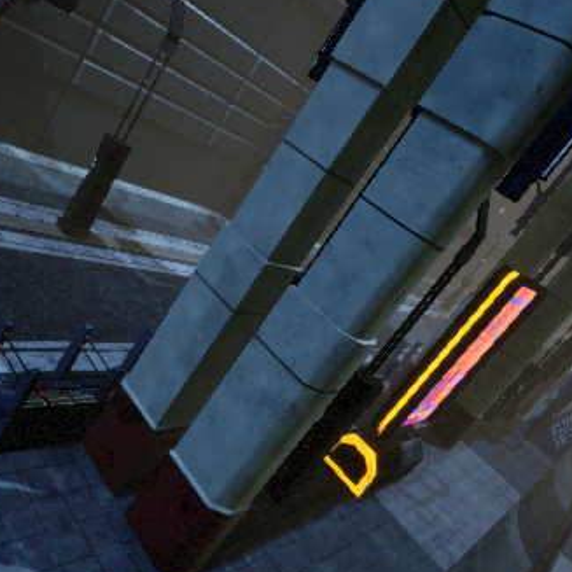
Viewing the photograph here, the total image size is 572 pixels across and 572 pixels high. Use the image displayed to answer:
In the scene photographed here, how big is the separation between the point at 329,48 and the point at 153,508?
5.52 m

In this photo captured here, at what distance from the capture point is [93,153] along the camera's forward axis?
686 inches

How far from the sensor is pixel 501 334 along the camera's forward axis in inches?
453

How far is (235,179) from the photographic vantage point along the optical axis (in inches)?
901

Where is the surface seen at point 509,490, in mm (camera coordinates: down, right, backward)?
(5484, 5883, -15763)

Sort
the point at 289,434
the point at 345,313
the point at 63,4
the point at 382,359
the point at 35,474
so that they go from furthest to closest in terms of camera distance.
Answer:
the point at 63,4
the point at 382,359
the point at 35,474
the point at 289,434
the point at 345,313

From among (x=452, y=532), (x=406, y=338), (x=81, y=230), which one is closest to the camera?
(x=452, y=532)

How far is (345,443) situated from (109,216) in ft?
29.7

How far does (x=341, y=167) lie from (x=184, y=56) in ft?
44.4

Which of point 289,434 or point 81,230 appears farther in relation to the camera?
point 81,230

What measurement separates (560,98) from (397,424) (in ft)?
21.5

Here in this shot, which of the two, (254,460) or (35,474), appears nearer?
(254,460)

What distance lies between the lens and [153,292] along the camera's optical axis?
1268cm

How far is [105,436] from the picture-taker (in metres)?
6.90

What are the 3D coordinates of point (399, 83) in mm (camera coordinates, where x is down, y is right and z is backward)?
(-1934, 1047, -5487)

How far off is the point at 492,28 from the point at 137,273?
389 inches

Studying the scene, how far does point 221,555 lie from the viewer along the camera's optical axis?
7216 mm

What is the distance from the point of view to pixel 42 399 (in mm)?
6446

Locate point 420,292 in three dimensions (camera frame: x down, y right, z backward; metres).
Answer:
(0.44, 8.30, -36.70)

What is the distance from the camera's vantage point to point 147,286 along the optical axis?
1284cm

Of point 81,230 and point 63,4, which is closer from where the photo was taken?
point 63,4

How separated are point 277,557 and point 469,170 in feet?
19.1

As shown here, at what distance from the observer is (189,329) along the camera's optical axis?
6365 millimetres
